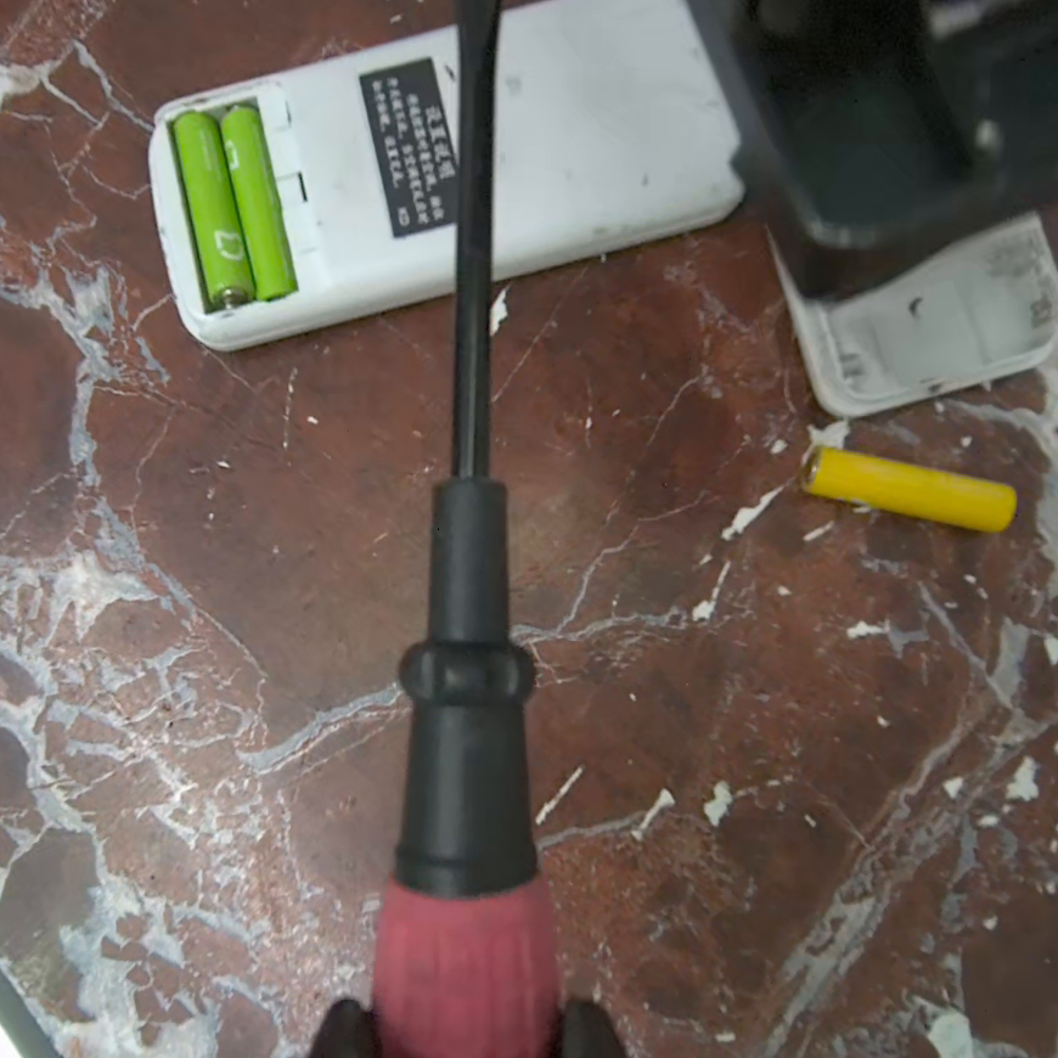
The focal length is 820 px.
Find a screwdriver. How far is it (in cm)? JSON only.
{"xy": [465, 969], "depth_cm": 8.5}
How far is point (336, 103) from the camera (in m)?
0.186
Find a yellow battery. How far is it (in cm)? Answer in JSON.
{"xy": [951, 497], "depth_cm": 18.1}
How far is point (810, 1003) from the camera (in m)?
0.182
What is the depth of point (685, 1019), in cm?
18.2
